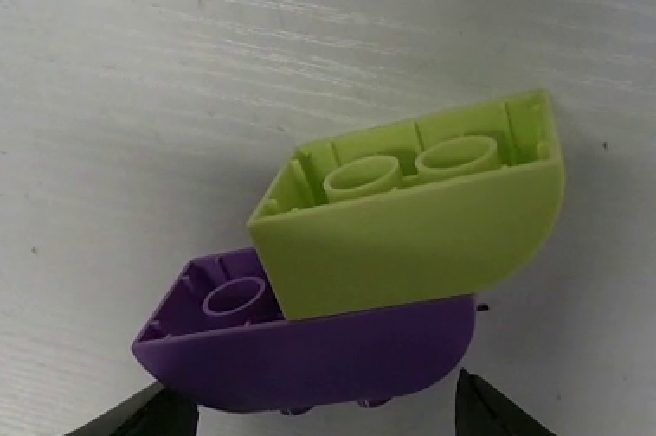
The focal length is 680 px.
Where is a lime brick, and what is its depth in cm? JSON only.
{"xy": [414, 224], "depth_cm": 9.7}
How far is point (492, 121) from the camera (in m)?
0.115
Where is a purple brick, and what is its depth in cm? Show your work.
Pixel: (303, 346)
Edges: (155, 311), (446, 375)
Apparent size = sqrt((446 - 155)**2 + (375 - 311)**2) = 298 px
Physical size ~ 5.5 cm
Distance = focal length * physical size / apparent size = 680 * 5.5 / 298 = 12.6 cm
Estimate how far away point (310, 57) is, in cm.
11.8
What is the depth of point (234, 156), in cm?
13.1
